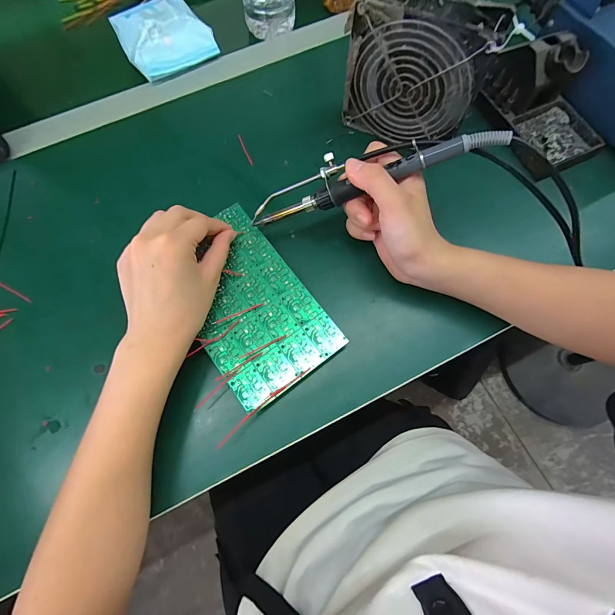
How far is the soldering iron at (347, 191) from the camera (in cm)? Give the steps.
Opposite edges: (256, 213), (515, 137)
Real span across the line of sight ≈ 22.0 cm
Span in the image = √((515 − 256)² + (213 − 137)²) = 270 px
Focal length ≈ 330 px
Depth = focal length × real span ÷ span in the image = 330 × 22.0 ÷ 270 = 26.9 cm
